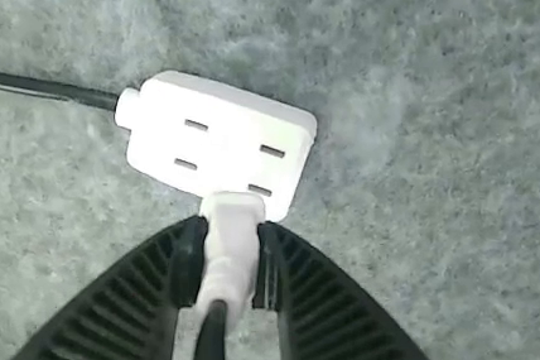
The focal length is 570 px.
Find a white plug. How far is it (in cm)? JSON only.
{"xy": [231, 231], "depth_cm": 12.1}
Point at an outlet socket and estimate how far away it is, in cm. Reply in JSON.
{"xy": [218, 143], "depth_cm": 15.6}
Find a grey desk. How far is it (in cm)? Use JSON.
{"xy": [485, 34], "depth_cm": 16.3}
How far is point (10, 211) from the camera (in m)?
0.192
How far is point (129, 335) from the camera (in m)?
0.091
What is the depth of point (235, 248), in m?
0.116
